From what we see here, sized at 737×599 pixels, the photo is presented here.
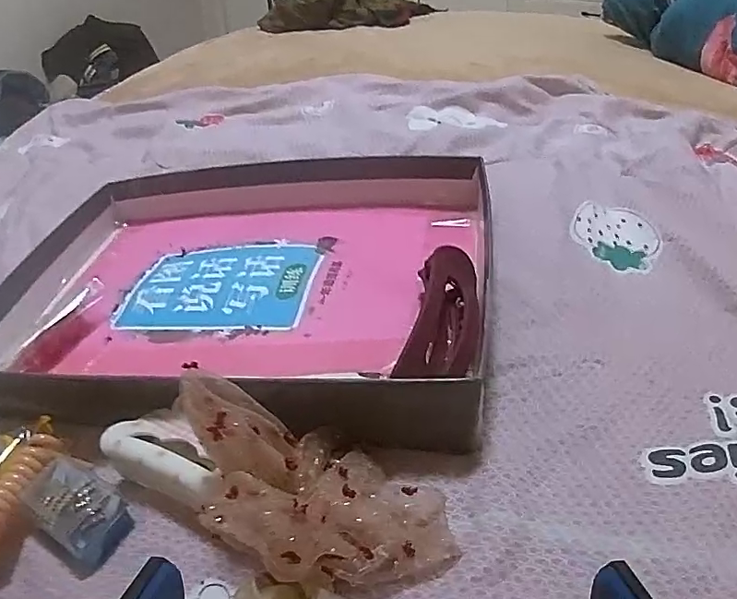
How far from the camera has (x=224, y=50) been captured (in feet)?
4.075

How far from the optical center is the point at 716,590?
0.480 ft

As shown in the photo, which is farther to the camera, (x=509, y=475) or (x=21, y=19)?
(x=21, y=19)

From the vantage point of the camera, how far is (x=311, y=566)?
0.151 m

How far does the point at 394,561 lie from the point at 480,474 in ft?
0.181

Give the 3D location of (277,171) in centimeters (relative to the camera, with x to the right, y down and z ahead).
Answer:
(-6.8, -9.8, 41.6)

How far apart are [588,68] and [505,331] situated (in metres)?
0.754

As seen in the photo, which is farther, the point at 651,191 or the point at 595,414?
the point at 651,191

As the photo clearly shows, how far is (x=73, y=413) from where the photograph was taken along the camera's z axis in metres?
0.249

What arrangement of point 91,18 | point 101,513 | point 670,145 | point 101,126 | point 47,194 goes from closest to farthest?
point 101,513 → point 670,145 → point 47,194 → point 101,126 → point 91,18

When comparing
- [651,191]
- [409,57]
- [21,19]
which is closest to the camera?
[651,191]

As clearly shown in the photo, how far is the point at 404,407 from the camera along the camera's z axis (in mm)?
215

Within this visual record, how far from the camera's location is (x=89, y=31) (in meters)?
2.033

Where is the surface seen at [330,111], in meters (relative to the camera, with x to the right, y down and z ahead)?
(-0.040, -0.203, 0.582)

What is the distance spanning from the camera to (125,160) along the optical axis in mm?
565

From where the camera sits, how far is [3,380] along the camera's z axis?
0.807 feet

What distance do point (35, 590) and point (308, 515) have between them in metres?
0.128

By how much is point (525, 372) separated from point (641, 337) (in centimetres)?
6.6

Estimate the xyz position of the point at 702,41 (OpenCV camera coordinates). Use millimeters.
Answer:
(617, -534, 872)

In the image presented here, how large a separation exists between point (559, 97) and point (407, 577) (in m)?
0.567

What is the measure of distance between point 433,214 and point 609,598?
322 mm

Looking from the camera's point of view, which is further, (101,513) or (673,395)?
(673,395)

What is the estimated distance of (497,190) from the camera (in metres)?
0.403
